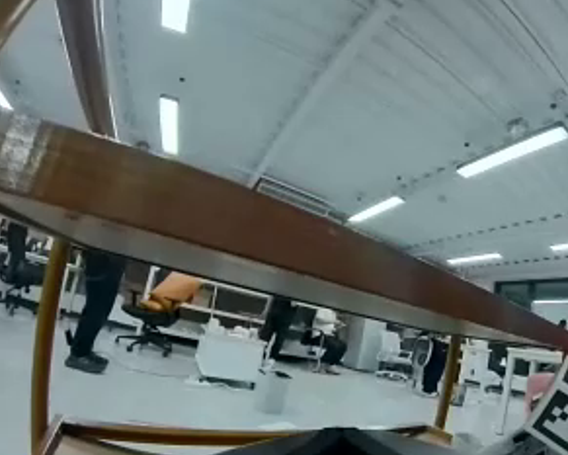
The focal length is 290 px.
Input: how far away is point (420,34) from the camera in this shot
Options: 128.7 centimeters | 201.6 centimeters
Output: 201.6 centimeters
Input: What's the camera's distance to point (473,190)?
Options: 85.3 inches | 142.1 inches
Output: 142.1 inches
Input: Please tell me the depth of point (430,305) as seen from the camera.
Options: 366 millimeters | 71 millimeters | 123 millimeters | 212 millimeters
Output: 123 millimeters
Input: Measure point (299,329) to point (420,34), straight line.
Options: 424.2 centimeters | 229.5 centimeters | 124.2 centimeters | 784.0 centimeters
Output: 424.2 centimeters
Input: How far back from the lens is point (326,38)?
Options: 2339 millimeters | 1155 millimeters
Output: 2339 millimeters
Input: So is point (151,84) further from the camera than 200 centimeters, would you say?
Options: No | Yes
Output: Yes
